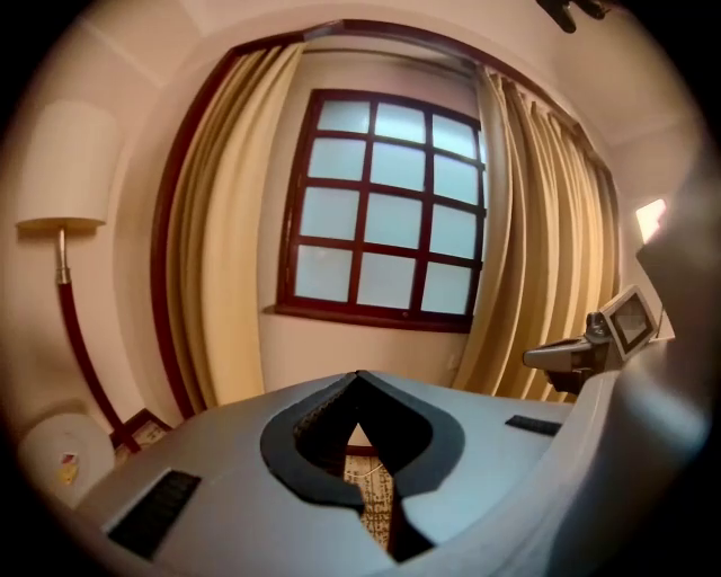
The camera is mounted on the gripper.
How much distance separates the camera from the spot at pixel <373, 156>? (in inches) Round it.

25 in from the camera.

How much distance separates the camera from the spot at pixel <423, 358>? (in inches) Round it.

29 in from the camera.

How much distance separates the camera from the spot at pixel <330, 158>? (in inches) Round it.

25 in from the camera.

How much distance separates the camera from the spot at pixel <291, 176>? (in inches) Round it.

25 in from the camera.

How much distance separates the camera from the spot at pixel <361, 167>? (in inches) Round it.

25 in from the camera.

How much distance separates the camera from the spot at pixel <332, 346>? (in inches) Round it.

28 in from the camera.

